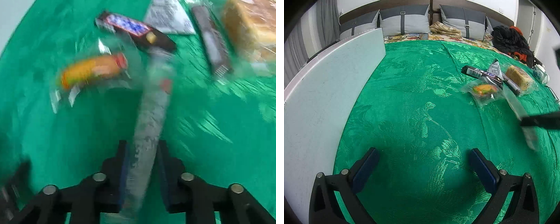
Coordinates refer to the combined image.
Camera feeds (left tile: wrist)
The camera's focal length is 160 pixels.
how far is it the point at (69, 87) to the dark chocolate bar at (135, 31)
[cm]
7.4
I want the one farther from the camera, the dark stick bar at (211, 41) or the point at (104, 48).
point at (104, 48)
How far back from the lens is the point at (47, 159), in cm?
12.5
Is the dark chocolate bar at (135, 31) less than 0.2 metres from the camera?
yes
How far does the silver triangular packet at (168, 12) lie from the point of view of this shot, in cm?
11.5
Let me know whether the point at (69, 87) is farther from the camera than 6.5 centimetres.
yes
